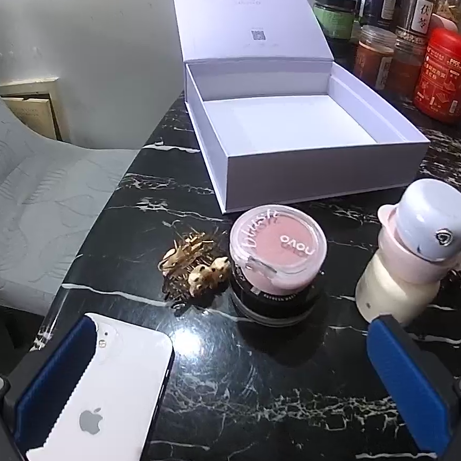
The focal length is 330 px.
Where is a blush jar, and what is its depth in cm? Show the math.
Position in the image: (276, 245)
Endpoints: (232, 265), (321, 265)
Span in pixels = 321 - 232 = 89 px
Physical span ≈ 5.0 cm
Depth = focal length · physical span / span in pixels = 330 · 5.0 / 89 = 18.5 cm
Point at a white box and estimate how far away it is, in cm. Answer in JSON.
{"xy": [286, 125], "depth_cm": 39.8}
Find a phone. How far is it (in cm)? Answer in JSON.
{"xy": [88, 458], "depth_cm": 13.8}
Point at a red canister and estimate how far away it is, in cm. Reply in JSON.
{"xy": [451, 67], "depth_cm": 39.7}
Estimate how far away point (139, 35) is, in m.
0.649
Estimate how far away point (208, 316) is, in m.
0.220
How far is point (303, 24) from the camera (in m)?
0.446
